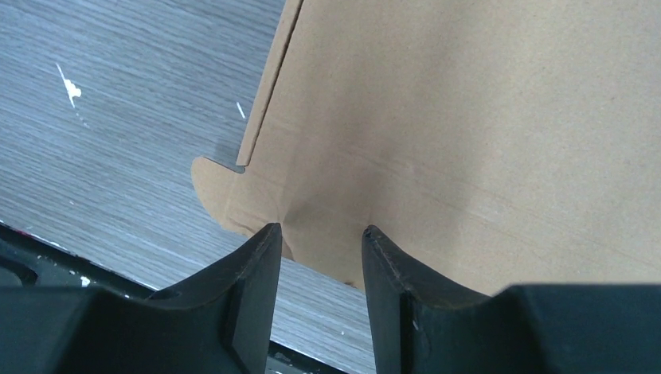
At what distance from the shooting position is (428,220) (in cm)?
17.4

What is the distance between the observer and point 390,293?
0.272ft

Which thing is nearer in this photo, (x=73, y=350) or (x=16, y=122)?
(x=73, y=350)

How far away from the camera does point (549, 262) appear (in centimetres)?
17.3

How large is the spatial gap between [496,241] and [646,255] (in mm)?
70

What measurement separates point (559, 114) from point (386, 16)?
3.60 inches

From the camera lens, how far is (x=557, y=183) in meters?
0.165

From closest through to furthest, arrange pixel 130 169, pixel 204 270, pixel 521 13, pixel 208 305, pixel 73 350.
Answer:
pixel 73 350
pixel 208 305
pixel 204 270
pixel 521 13
pixel 130 169

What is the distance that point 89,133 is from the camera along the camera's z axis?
0.193 metres

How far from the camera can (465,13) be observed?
0.153m

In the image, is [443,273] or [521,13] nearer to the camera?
[521,13]

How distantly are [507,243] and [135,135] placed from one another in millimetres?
206

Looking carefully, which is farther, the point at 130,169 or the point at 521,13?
the point at 130,169

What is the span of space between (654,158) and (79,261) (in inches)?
12.61

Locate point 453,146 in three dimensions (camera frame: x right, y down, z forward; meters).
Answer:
(0.059, -0.019, 0.165)

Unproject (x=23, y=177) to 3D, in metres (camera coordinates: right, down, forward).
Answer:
(-0.187, -0.006, 0.206)

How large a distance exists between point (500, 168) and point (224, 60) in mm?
146

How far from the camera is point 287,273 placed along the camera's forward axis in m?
0.197

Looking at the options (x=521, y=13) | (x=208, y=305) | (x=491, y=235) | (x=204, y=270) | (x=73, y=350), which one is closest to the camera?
(x=73, y=350)

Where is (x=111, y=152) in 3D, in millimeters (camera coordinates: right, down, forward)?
(-126, -20, 194)

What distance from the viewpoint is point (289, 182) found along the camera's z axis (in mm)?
177

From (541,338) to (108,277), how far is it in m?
0.248

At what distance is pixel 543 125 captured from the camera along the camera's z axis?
16.0 cm
